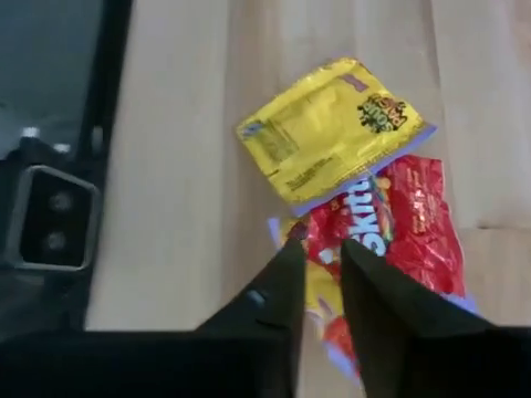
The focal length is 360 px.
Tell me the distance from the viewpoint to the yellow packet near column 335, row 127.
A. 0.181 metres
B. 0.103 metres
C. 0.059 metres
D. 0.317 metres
A
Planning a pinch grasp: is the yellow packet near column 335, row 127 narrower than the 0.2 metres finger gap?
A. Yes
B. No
A
